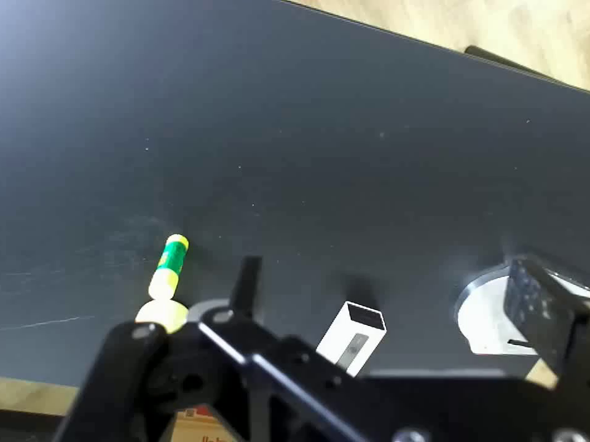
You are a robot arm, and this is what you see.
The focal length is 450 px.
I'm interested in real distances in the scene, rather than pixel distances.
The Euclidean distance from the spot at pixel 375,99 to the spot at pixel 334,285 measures 0.302 m.
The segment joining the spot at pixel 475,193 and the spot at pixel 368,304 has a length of 0.247 m.
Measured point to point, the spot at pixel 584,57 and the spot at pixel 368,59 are 1.228 m apart.
